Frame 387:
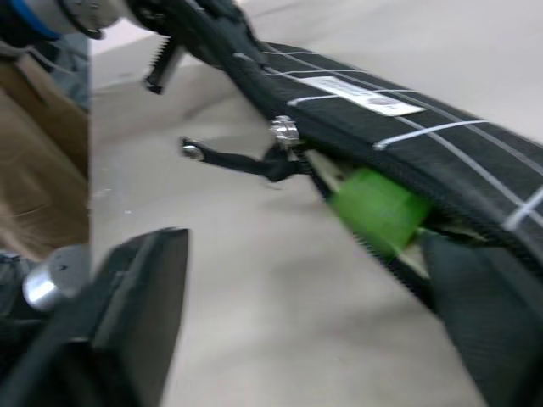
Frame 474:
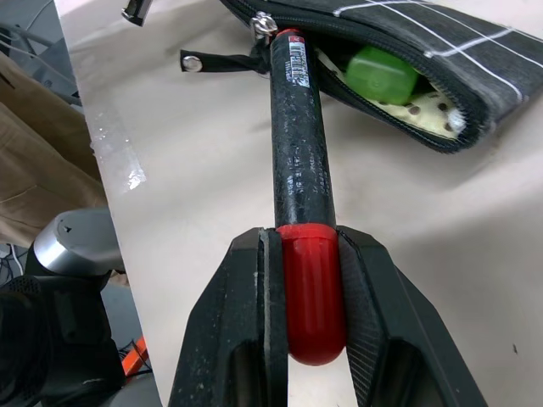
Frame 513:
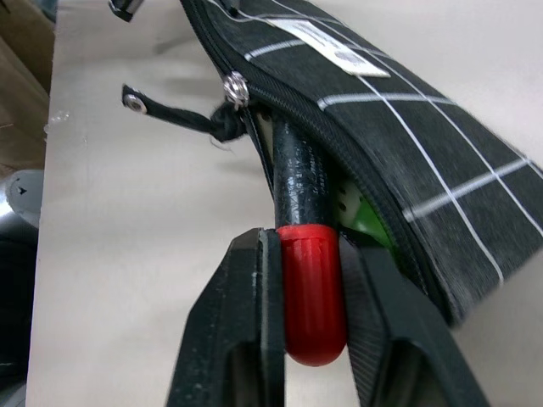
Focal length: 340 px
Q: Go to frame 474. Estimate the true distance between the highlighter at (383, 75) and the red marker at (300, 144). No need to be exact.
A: 6 cm
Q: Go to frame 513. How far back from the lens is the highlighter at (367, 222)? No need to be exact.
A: 10 cm
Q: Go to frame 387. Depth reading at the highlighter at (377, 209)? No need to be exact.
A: 11 cm
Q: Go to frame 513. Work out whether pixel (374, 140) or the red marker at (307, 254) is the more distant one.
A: Pixel (374, 140)
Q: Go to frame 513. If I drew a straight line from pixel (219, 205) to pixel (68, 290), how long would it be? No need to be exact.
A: 9 cm
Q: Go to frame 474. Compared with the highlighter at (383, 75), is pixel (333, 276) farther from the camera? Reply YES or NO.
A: NO
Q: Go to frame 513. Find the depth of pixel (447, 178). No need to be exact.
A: 11 cm
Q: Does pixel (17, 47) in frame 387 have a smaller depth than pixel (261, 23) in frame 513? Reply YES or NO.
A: NO
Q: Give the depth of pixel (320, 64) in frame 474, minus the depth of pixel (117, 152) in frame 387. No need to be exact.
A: -12 cm
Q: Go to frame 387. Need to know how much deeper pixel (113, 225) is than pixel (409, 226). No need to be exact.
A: 12 cm
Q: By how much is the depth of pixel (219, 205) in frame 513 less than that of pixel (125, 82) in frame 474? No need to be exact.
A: 10 cm
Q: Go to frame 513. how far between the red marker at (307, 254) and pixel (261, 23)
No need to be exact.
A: 10 cm
